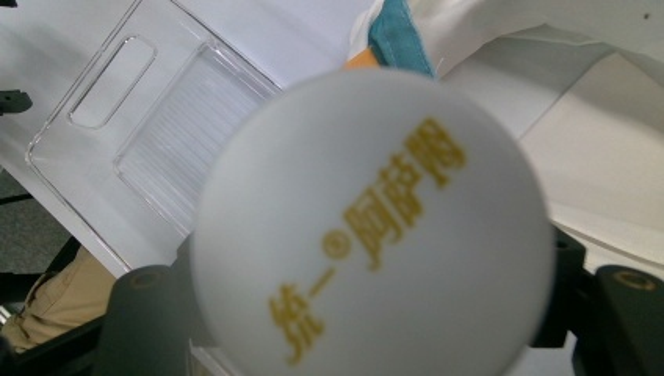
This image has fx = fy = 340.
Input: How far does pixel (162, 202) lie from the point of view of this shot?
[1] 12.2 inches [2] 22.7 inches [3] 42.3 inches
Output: [1]
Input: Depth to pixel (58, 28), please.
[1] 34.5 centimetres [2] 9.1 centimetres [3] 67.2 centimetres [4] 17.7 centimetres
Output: [1]
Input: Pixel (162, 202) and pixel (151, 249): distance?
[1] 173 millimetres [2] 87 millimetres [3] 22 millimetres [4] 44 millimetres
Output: [4]
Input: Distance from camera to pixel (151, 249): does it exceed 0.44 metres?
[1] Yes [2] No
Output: [2]
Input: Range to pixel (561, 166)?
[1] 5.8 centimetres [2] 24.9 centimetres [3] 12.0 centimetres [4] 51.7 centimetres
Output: [2]
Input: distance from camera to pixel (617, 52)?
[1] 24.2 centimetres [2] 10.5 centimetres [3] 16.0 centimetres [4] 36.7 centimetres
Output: [1]
